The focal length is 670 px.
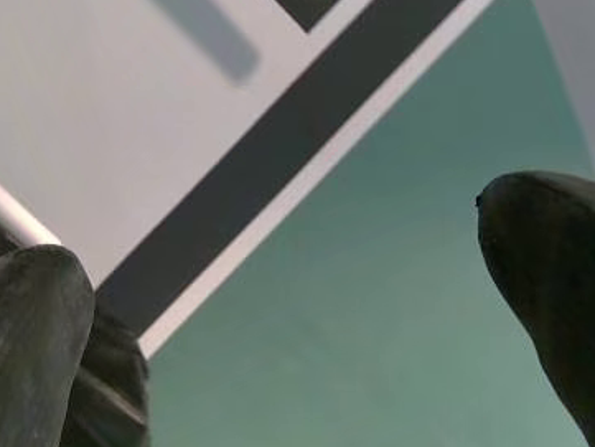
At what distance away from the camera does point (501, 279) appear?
0.10 metres

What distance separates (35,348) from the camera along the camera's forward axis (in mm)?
76

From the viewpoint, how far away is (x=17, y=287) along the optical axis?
7.7 centimetres

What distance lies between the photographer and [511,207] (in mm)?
95

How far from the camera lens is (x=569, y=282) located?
0.08m

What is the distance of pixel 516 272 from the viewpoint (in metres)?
0.09

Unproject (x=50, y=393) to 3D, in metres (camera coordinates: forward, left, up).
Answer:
(0.082, 0.030, -0.021)

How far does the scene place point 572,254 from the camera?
0.08 meters

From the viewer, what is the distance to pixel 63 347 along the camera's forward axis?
8.7cm

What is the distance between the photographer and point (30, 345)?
0.245ft
